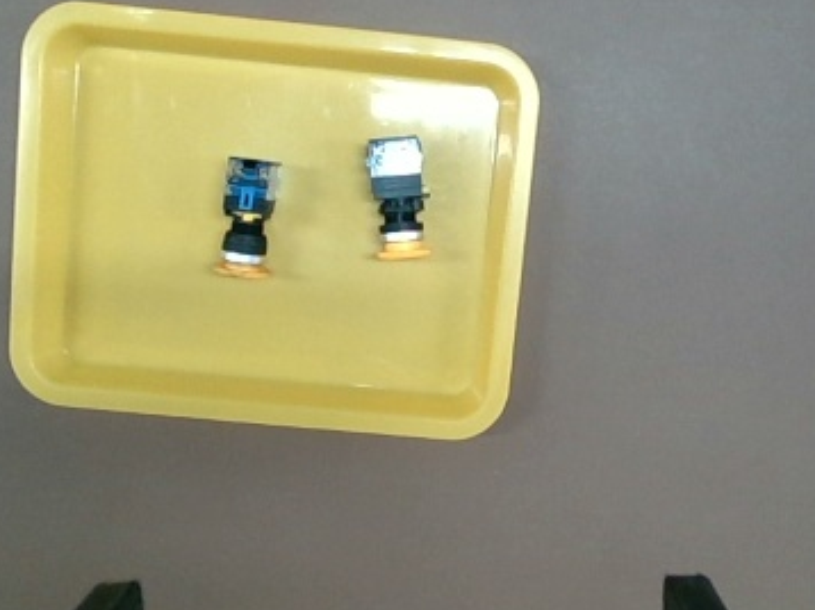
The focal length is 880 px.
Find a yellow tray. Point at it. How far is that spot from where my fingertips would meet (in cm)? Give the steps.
Where the fingertips would meet: pixel (405, 592), depth ≈ 16.4 cm
Yellow tray: pixel (354, 342), depth ≈ 61.0 cm
Ahead = object depth − fingertip depth = 61.0 − 16.4 = 44.6 cm
Right of the fingertips ≈ -6.5 cm
Down from the fingertips ≈ -1.1 cm
Straight-line distance = √(ahead² + right² + down²) = √(44.6² + (-6.5)² + (-1.1)²) = 45.1 cm
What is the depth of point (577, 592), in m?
0.634
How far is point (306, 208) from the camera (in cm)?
59.9
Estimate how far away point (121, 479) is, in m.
0.614
